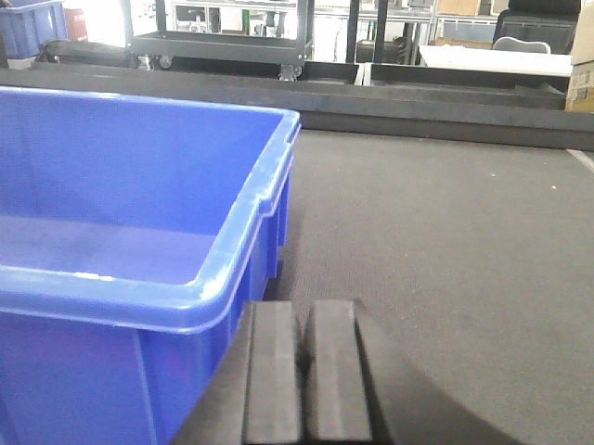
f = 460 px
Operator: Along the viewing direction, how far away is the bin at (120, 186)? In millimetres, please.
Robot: 569
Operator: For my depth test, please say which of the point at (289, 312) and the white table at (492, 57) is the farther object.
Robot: white table at (492, 57)
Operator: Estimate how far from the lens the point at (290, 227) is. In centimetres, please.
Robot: 62.5
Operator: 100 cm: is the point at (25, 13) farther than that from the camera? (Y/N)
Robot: Y
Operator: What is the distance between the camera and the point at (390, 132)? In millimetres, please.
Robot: 1005
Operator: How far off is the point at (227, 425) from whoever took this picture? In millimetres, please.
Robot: 74
